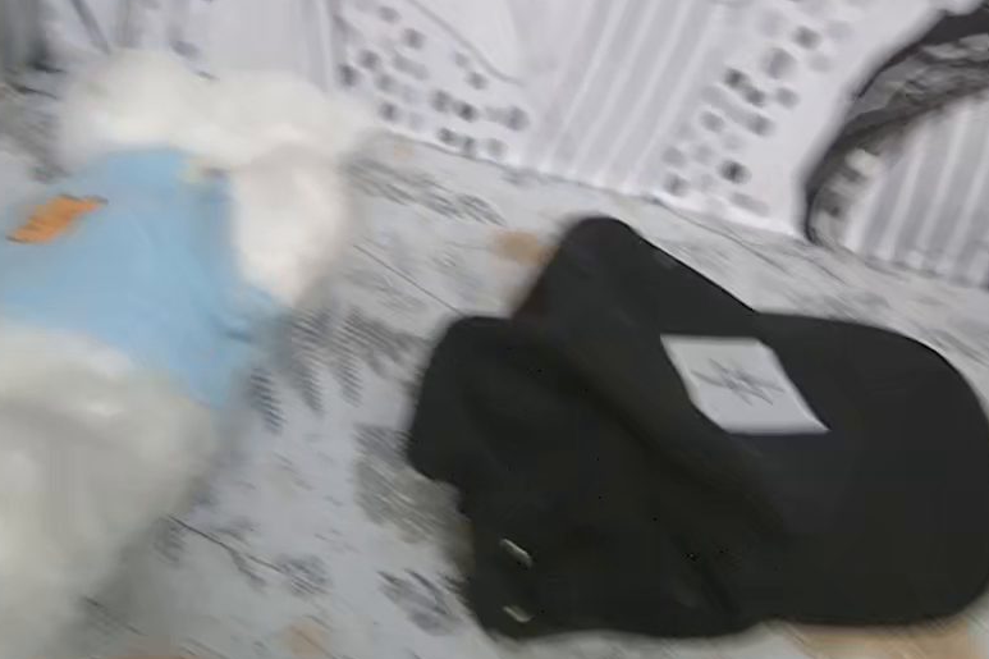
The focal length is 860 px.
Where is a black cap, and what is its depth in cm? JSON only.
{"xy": [659, 526], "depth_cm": 30.4}
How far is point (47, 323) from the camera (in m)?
0.270
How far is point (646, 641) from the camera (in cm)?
30.2
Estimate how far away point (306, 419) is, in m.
0.356
